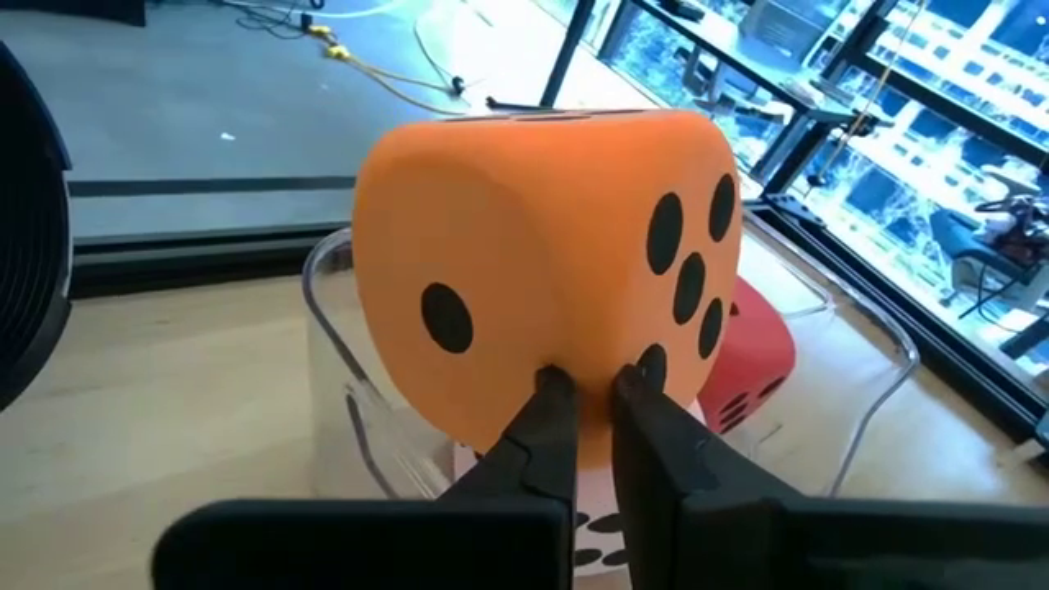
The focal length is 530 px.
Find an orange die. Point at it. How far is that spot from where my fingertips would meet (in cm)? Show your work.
Where the fingertips would meet: pixel (578, 393), depth ≈ 11.0 cm
Orange die: pixel (549, 246), depth ≈ 9.5 cm
Forward = object depth - fingertip depth = 9.5 - 11.0 = -1.5 cm
Right of the fingertips ≈ -0.6 cm
Down from the fingertips ≈ -2.9 cm
Total distance = √(forward² + right² + down²) = √((-1.5)² + (-0.6)² + (-2.9)²) = 3.3 cm
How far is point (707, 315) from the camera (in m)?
0.140
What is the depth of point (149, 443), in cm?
21.6
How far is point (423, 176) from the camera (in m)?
0.106
